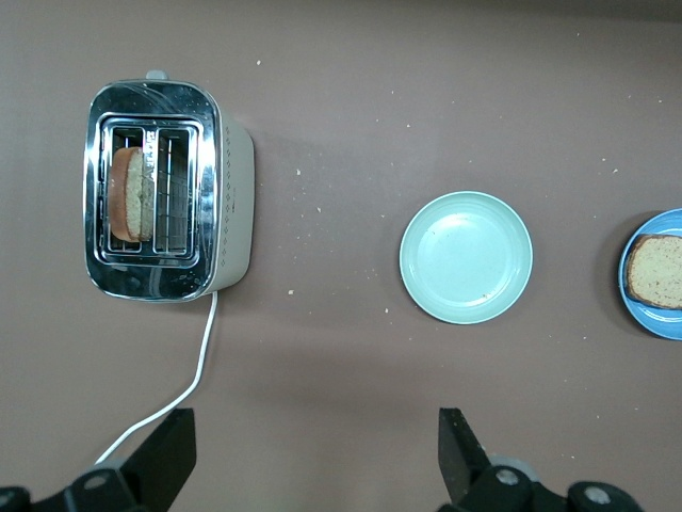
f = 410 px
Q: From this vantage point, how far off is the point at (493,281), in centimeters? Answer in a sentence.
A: The point at (493,281) is at a depth of 62.6 cm.
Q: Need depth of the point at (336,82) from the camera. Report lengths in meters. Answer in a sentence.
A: From the viewpoint of this photo, the point at (336,82) is 0.623 m away.
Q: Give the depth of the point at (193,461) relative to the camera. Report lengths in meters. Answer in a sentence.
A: From where the picture was taken, the point at (193,461) is about 0.149 m away.
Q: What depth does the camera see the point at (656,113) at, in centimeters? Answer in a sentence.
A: The distance from the camera to the point at (656,113) is 61.6 cm.
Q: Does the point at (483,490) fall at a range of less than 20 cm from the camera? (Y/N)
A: Y
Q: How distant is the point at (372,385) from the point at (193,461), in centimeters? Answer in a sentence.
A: As the crow flies, the point at (193,461) to the point at (372,385) is 52.1 cm.
